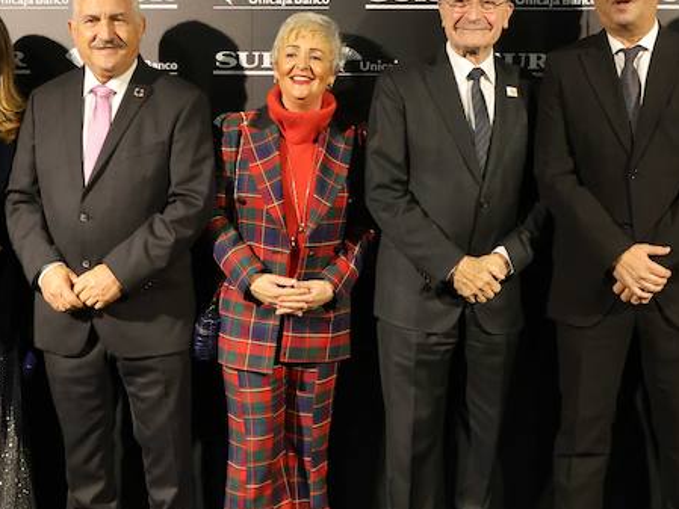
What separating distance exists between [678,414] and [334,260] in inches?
45.6

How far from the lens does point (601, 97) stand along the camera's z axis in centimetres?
306

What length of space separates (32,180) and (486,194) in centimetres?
143

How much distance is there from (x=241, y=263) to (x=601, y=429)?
4.04 ft

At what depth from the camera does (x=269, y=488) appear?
131 inches

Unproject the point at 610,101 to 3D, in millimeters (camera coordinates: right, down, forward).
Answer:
(821, -462, 3056)

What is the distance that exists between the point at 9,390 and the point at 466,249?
1.58 metres

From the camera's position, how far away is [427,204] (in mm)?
3139

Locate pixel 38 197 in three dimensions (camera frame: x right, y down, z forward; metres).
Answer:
(-0.95, -0.19, 3.33)

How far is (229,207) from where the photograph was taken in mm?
3315

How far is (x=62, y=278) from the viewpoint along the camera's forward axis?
323 cm

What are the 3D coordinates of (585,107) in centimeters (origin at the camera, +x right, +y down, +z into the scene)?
(75, -45, 308)

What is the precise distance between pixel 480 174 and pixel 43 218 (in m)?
1.38

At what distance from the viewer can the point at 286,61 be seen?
10.2 feet

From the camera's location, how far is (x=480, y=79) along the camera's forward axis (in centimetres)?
317

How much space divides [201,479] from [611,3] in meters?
2.24

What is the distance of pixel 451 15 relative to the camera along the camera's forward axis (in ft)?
10.3

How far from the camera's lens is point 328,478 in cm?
394
